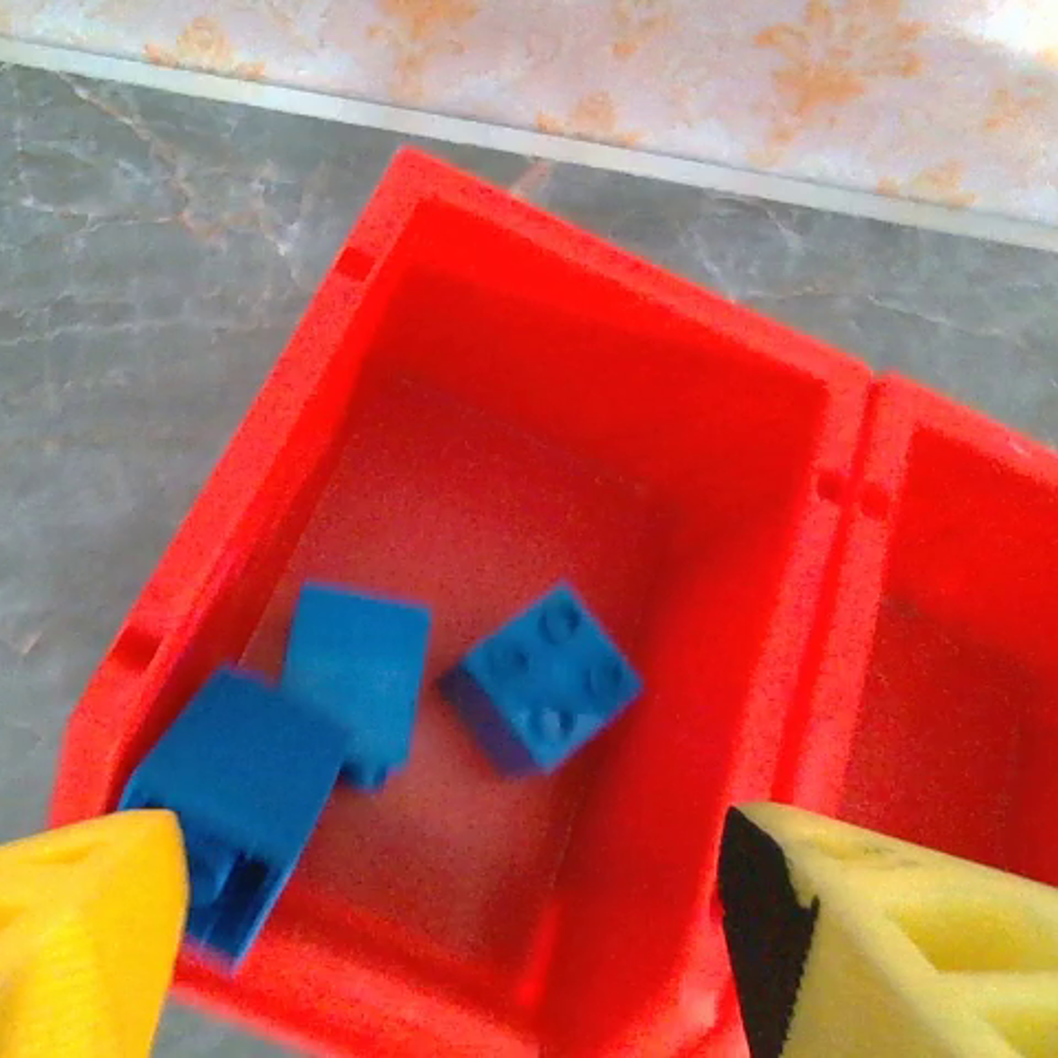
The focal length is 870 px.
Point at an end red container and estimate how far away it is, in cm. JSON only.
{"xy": [508, 408], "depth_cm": 25.2}
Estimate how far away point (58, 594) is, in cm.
22.5
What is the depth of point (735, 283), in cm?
29.9
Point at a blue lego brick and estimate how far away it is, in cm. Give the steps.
Pixel: (536, 688)
Endpoints: (499, 631), (583, 742)
Apparent size = √((583 − 499)² + (742 − 631)²) = 139 px
Real size ≈ 3.1 cm
Depth = focal length × real size / apparent size = 870 × 3.1 / 139 = 19.4 cm
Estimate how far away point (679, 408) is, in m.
0.220
